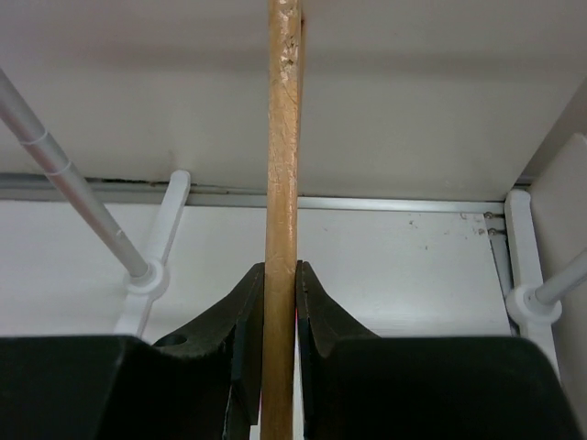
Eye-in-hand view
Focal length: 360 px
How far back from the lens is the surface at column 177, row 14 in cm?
37.2 centimeters
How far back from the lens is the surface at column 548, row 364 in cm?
3.3 centimeters
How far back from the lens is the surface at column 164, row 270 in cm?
51.3 centimeters
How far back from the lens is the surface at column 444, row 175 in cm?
54.2 centimeters
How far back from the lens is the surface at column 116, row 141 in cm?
54.1 centimeters
